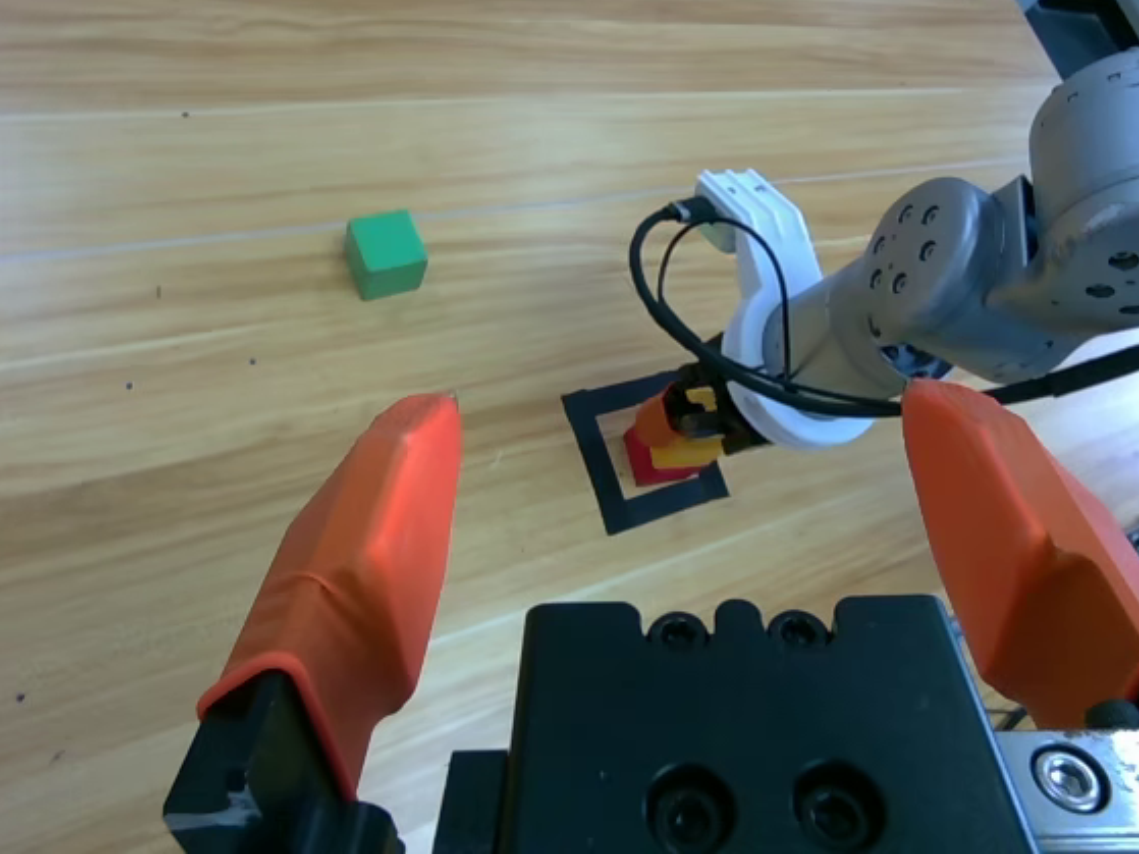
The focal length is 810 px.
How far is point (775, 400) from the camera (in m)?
0.383
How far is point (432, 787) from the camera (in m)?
0.442
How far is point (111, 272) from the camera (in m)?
0.480
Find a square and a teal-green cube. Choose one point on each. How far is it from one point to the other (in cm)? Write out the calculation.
Square: at (624, 512), depth ≈ 55.0 cm
Teal-green cube: at (384, 247), depth ≈ 51.1 cm
Offset in the image plane ≈ 23.3 cm
Depth offset = 55.0 − 51.1 = 3.9 cm
Straight-line distance = √(offset in the image plane² + depth offset²) = √(23.3² + 3.9²) = 23.6 cm
